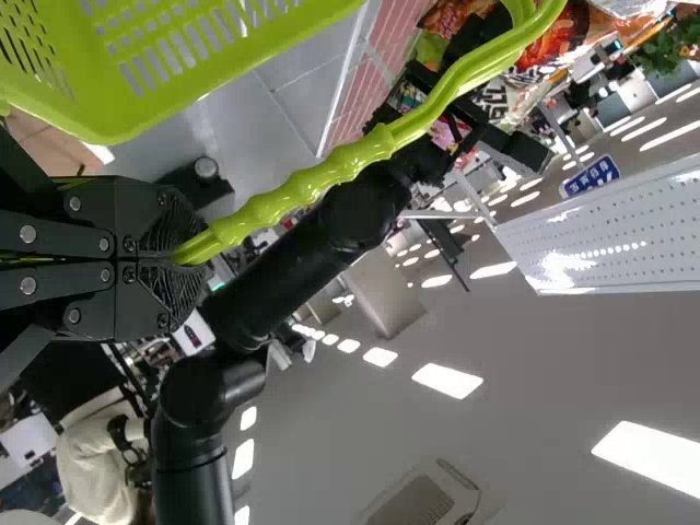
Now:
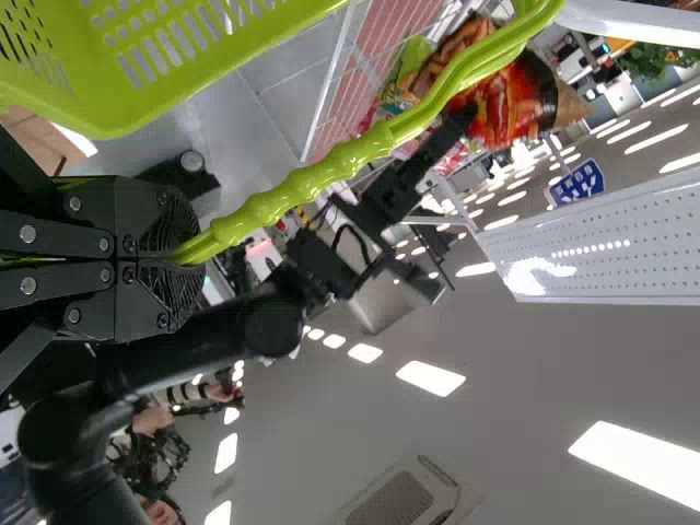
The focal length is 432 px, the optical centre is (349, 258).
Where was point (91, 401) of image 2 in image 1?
moved
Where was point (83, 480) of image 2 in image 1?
moved
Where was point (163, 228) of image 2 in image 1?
on the gripper
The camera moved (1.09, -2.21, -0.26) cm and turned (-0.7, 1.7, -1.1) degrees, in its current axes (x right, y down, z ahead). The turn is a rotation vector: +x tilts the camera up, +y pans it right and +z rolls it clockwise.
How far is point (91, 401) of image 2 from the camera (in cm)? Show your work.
Same point in image 1: it moved, so can't triangulate
Depth ≈ 47.2 cm
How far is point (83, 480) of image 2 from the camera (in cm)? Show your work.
Same point in image 1: it moved, so can't triangulate
Depth ≈ 46.5 cm
